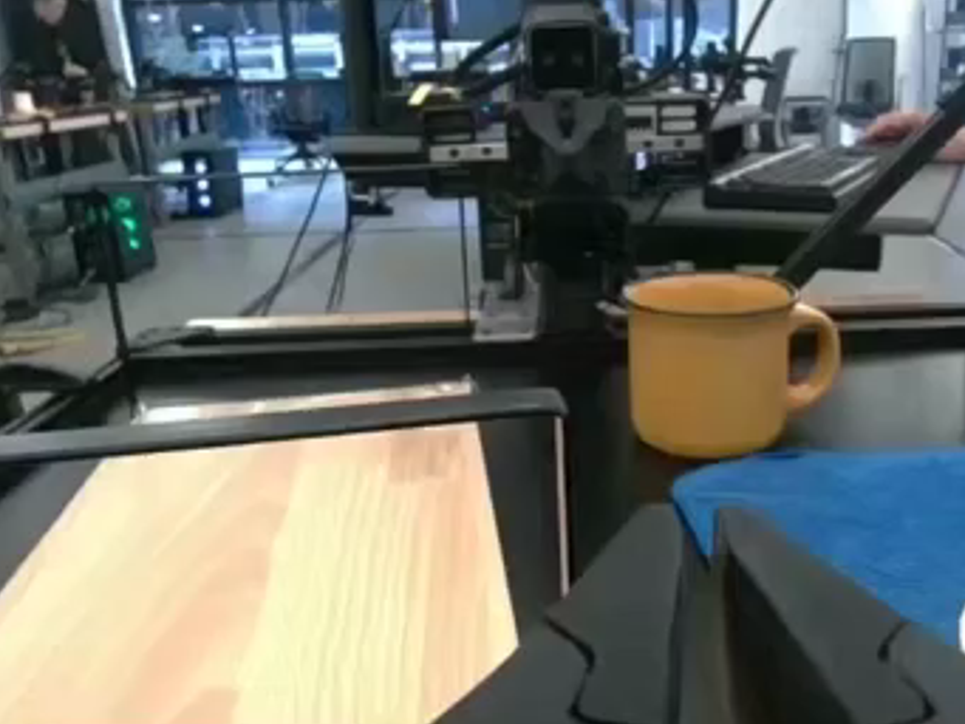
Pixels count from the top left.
Which side edge of the image, right or left, would the amber mug reach if pushed sideways along the longest route out?
left
Sharing only one half of the picture, left or right, which half would mostly leave out the handle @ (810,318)?
left
Cropping away the half of the image without the handle, which half would be kept, right or left?
right
